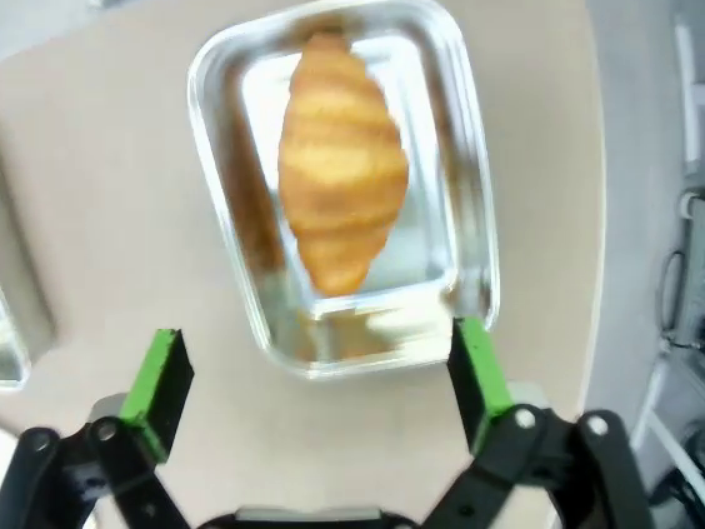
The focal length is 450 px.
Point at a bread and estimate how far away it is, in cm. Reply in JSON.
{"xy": [343, 185], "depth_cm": 20.9}
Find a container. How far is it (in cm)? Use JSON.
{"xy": [220, 196], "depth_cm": 21.0}
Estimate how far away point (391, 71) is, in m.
0.236
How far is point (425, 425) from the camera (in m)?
0.314
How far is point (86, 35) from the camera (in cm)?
23.7
